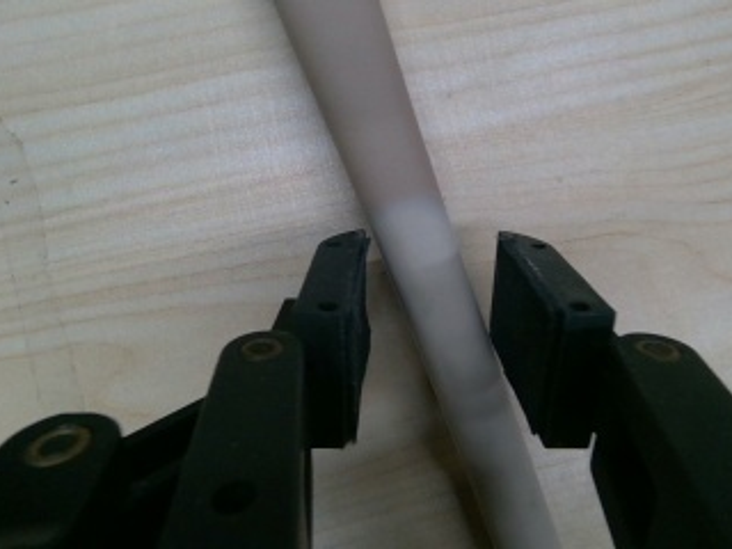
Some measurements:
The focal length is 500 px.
(1) does the handle @ (417, 241) sit further than 4.1 centimeters away from the lens
(1) No
(2) Yes
Solution: (2) Yes
(2) does the surface at (531, 133) sit further than 30 centimeters away from the lens
(1) No
(2) Yes
Solution: (1) No
(3) does the surface at (659, 378) sit further than 4 centimeters away from the lens
(1) No
(2) Yes
Solution: (2) Yes
